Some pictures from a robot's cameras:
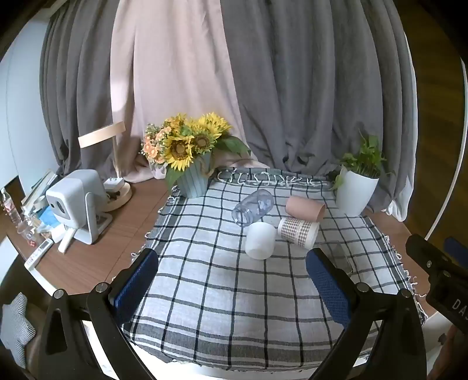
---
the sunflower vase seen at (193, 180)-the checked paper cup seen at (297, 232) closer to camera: The checked paper cup
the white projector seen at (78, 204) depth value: 33.4 centimeters
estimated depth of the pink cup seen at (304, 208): 45.7 centimeters
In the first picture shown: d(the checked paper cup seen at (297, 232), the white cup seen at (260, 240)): 9.5 centimeters
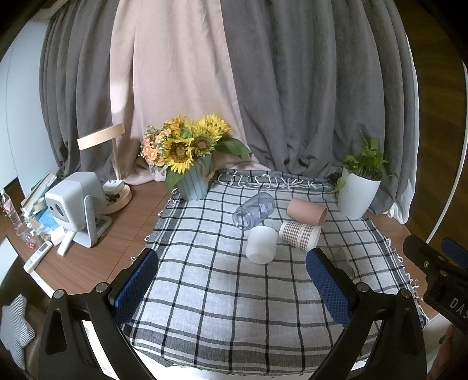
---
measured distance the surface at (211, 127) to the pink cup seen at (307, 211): 35.6 centimeters
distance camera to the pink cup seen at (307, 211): 45.1 centimeters
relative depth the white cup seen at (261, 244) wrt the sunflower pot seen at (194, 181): -18.7 centimeters
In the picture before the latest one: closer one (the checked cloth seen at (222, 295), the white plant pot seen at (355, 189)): The checked cloth
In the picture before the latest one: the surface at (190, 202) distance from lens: 57.7 centimeters
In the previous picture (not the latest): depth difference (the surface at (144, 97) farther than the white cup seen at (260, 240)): 14.4 centimeters
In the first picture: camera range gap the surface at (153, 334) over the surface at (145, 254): 13.9 centimeters
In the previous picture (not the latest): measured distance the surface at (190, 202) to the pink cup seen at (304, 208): 35.5 centimeters
